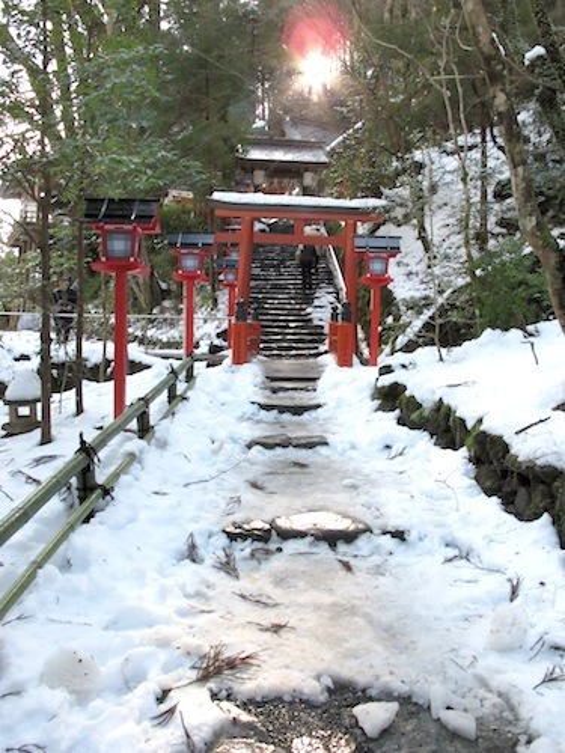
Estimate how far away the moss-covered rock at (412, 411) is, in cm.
633.2
